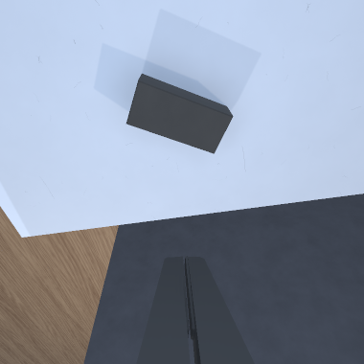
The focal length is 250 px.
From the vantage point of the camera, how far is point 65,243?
1.448m

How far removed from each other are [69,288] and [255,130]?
180.0 cm

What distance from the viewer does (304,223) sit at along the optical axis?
0.802 metres

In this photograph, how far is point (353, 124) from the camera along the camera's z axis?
311 millimetres

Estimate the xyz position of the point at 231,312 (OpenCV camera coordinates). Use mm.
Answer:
(117, 308, 601)

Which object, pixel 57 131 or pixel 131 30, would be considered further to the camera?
pixel 57 131

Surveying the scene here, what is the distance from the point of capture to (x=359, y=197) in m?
0.864

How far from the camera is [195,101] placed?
0.838 feet

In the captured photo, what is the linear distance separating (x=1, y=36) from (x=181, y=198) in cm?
27.3

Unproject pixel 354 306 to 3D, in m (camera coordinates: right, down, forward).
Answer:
(0.385, 0.279, 0.576)

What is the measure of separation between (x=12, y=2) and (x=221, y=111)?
22.3 cm

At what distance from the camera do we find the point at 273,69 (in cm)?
27.3

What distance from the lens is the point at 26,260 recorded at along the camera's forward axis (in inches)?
59.79

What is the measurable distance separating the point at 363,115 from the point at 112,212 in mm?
347

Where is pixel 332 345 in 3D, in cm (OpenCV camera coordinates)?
(30.2, 33.0, 51.9)

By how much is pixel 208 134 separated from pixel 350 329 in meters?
0.553

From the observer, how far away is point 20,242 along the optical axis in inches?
56.40

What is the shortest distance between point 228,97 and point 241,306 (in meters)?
0.517

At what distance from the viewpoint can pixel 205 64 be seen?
267 mm
